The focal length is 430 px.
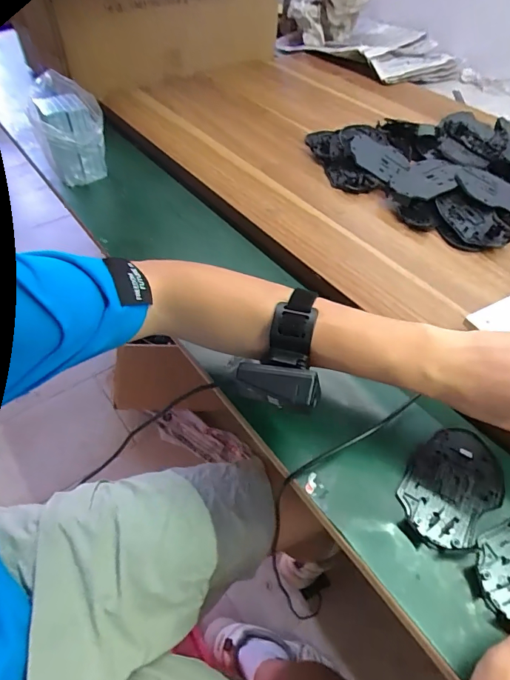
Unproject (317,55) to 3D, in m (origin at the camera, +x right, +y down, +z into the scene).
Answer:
(0.146, -0.666, 1.010)

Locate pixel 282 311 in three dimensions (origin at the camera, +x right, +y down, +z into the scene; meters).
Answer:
(0.023, -0.024, 0.362)

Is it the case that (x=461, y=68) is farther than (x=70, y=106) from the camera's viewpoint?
Yes

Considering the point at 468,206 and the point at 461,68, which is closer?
the point at 468,206

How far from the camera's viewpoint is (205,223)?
24.52 inches

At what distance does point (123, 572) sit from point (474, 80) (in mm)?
1155

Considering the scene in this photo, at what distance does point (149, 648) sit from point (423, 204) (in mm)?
646

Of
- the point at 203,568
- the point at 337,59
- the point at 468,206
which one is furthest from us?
the point at 337,59

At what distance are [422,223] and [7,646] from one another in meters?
0.657

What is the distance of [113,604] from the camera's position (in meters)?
0.447

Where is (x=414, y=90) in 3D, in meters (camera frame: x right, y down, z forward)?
(0.336, -0.526, 0.906)

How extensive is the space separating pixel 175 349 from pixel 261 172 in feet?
1.994

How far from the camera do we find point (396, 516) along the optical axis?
361 millimetres

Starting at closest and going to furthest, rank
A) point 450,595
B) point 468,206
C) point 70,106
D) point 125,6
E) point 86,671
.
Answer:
point 450,595 < point 86,671 < point 468,206 < point 70,106 < point 125,6

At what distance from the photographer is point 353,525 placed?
0.359m

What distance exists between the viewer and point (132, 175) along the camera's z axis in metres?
0.732

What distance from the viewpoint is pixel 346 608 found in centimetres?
94.3

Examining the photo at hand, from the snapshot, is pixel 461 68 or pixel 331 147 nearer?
pixel 331 147

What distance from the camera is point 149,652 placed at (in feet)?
1.571

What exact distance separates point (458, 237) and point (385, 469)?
34.1 centimetres

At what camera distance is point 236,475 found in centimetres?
52.1

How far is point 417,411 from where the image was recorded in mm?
420

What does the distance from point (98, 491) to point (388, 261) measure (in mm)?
455
